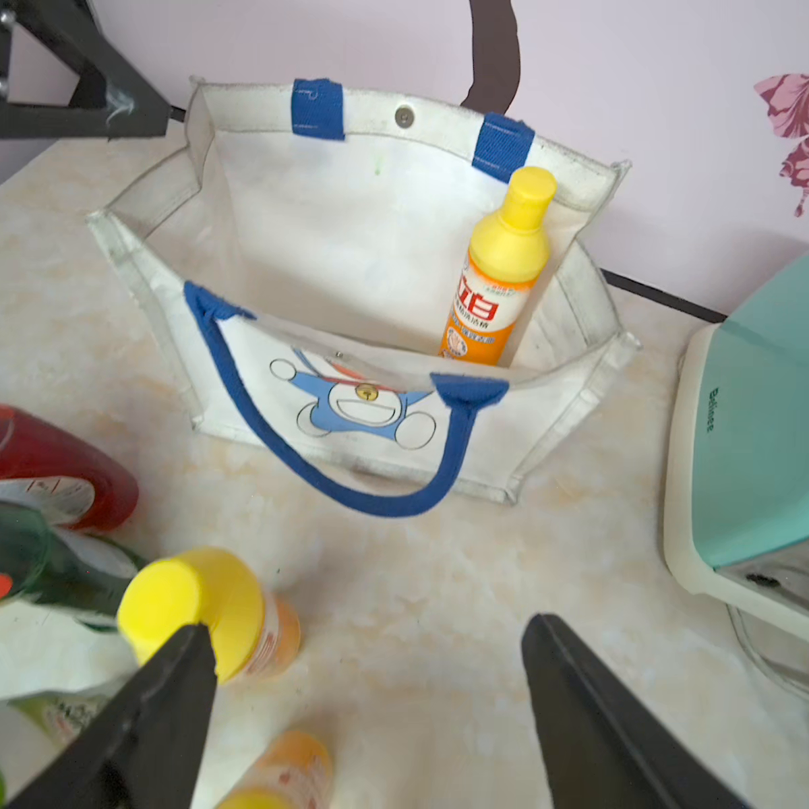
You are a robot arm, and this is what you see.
### Could you estimate how far the orange dish soap bottle at (510,248) is from the camera? Use a full sentence.
Relative to the camera, the orange dish soap bottle at (510,248) sits at a depth of 296 mm.

### Determine the physical width of the bag at (285,248). Use a full sentence.
The width across the bag at (285,248) works out to 296 mm.

### Tell me the distance between the camera and the white bottle at (19,731). Use a full sentence.
The camera is separated from the white bottle at (19,731) by 218 mm.

